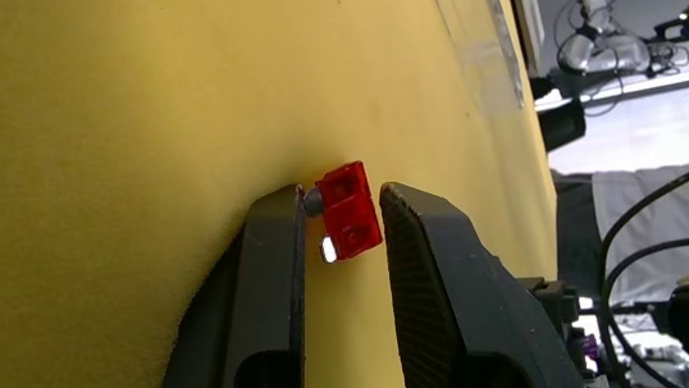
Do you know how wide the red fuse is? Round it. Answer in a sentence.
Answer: The estimated width of the red fuse is 0.01 m.
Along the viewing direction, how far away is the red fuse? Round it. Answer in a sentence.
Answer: The camera sees the red fuse at a depth of 0.10 m.
